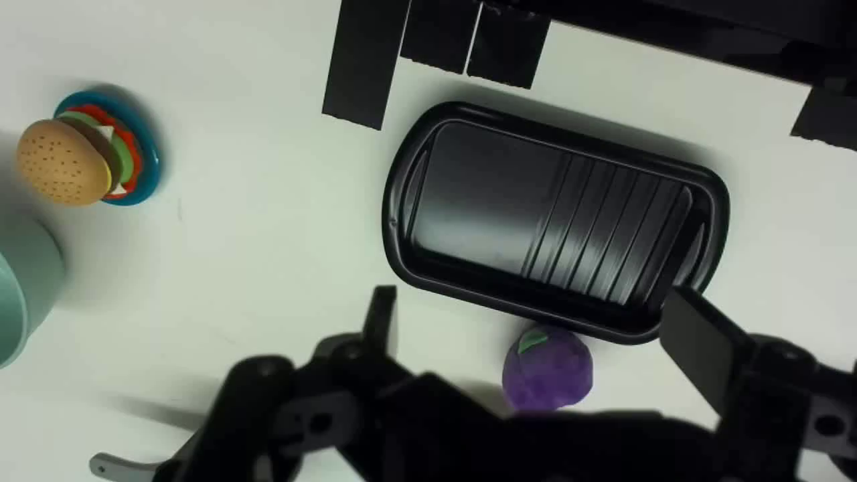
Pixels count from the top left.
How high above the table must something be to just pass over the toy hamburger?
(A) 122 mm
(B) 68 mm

(B) 68 mm

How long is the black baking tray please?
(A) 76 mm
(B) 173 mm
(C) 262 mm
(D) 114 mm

(C) 262 mm

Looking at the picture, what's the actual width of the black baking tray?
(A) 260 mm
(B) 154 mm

(B) 154 mm

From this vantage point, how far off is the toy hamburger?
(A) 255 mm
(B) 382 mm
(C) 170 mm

(B) 382 mm

